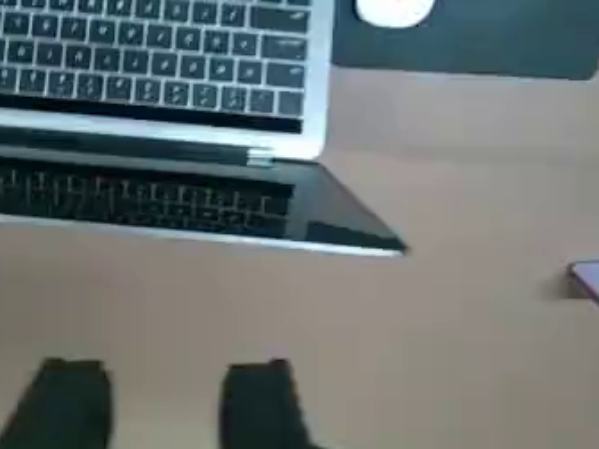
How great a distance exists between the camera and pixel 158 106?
1.457 ft

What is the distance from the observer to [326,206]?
331 mm

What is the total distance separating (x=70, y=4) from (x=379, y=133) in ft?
0.84

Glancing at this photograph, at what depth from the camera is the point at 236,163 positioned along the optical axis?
452 millimetres

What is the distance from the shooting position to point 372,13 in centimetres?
50.6

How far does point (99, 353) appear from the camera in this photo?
23.82 inches

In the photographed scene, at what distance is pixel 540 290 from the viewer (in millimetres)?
623

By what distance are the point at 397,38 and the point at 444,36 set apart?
3.5 cm

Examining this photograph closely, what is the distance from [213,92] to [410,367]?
0.32m

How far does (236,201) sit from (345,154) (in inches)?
9.83

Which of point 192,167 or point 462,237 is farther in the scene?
point 462,237

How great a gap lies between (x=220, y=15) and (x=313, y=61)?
0.07 metres

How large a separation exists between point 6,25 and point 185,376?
34.2 cm

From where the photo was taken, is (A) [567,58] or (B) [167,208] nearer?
(B) [167,208]

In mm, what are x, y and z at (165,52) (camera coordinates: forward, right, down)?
(442, -89, -113)

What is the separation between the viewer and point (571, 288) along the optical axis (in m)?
0.62

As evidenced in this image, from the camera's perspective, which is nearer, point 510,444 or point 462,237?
point 462,237

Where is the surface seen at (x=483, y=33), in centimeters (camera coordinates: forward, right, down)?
(53.7, 13.8, -14.6)

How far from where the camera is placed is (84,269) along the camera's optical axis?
22.64 inches

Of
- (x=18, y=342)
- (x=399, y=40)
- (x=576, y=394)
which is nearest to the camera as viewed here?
(x=399, y=40)

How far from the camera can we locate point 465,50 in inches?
21.28

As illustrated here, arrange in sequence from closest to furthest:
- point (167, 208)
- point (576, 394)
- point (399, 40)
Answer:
point (167, 208) < point (399, 40) < point (576, 394)

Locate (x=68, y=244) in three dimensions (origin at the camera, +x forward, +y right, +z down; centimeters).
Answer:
(56.6, -19.5, 1.7)
